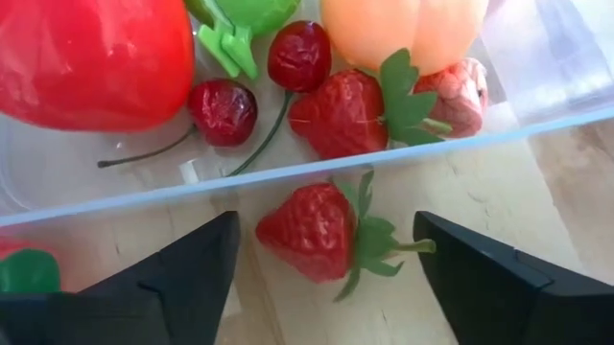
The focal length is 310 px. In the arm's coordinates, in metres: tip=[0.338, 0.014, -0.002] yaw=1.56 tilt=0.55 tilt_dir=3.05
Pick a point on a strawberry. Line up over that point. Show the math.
Strawberry: pixel (315, 230)
Going straight down, the gripper lands at: (336, 224)
Offset right in the picture: about -0.009 m
Offset up in the picture: about -0.002 m
Picture right, in the arm's axes = (cos(yaw), sin(yaw)) = (cos(1.56), sin(1.56)) = (0.011, 1.000)
Picture up, in the arm's axes = (-sin(yaw), cos(yaw)) = (-1.000, 0.011)
Move = offset right * picture right + offset up * picture up = -0.009 * (0.011, 1.000) + (-0.002) * (-1.000, 0.011) = (0.002, -0.009) m
Goal = tip + move = (0.338, 0.014) + (0.002, -0.009) = (0.340, 0.005) m
Distance to move = sqrt(0.002^2 + (-0.009)^2) = 0.009 m
Lined up already (within 0.02 m)? 0.009 < 0.02, so yes
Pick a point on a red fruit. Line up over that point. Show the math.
Red fruit: pixel (91, 62)
Going straight down, the gripper lands at: (336, 224)
Offset right in the picture: about -0.063 m
Offset up in the picture: about 0.036 m
Picture right, in the arm's axes = (cos(yaw), sin(yaw)) = (cos(1.56), sin(1.56)) = (0.011, 1.000)
Picture up, in the arm's axes = (-sin(yaw), cos(yaw)) = (-1.000, 0.011)
Move = offset right * picture right + offset up * picture up = -0.063 * (0.011, 1.000) + 0.036 * (-1.000, 0.011) = (-0.037, -0.063) m
Goal = tip + move = (0.338, 0.014) + (-0.037, -0.063) = (0.301, -0.049) m
Distance to move = sqrt((-0.037)^2 + (-0.063)^2) = 0.073 m
Lined up already (within 0.02 m)? 0.073 >= 0.02, so no
